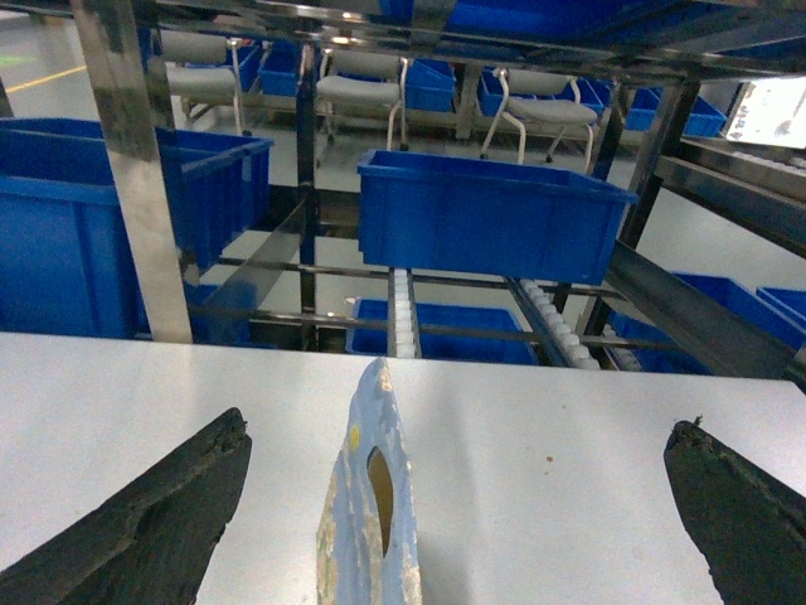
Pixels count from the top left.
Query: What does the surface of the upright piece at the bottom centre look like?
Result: Pale blue-grey with worn, chipped edges
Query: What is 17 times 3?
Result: 17 times 3 is 51.
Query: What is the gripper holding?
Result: The gripper doesn't appear to be holding anything.
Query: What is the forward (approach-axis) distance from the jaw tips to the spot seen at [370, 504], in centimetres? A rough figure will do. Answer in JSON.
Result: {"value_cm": 7}
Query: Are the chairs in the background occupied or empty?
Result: Empty
